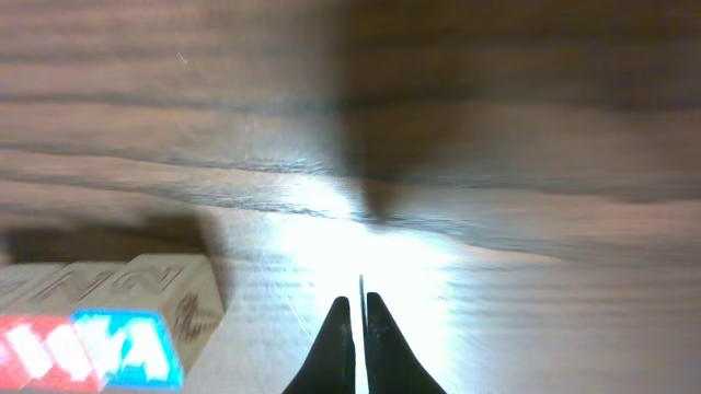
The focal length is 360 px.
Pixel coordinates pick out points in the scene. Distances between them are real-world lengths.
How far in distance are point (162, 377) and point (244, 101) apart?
0.088 metres

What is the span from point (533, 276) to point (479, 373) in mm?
46

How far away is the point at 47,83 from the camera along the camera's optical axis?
109mm

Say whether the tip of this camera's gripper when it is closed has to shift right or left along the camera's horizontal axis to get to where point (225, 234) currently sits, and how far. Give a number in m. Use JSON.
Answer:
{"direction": "left", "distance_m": 0.042}

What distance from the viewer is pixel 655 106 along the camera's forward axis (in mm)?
89

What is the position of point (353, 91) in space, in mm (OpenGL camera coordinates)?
(2, 29, -98)

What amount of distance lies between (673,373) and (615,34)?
0.116m

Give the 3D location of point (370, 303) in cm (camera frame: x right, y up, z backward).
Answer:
(0.6, -2.6, -8.6)

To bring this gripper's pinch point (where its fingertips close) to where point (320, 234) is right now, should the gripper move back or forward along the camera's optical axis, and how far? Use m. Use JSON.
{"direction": "forward", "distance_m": 0.022}

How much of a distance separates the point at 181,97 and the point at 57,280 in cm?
8.4

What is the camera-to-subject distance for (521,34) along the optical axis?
0.087m

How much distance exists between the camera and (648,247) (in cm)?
10.4

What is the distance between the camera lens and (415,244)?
0.374ft

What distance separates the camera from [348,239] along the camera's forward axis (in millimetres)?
117

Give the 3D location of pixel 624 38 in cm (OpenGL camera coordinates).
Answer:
(6.7, 3.8, -8.4)

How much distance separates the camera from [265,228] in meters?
0.119

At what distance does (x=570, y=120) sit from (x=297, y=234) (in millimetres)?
86

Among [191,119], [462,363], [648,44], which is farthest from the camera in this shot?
[462,363]

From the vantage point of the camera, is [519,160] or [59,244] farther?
[59,244]

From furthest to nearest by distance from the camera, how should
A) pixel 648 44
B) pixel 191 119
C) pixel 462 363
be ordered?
pixel 462 363 → pixel 191 119 → pixel 648 44

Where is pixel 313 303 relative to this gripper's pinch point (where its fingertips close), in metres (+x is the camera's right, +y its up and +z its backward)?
(-0.012, -0.005, -0.035)

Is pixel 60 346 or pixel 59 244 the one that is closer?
pixel 60 346

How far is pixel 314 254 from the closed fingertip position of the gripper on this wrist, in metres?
0.032

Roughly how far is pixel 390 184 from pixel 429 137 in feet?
0.059

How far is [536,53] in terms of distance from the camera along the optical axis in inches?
3.46

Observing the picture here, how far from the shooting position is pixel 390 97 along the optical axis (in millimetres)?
97

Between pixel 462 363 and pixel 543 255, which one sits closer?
pixel 543 255
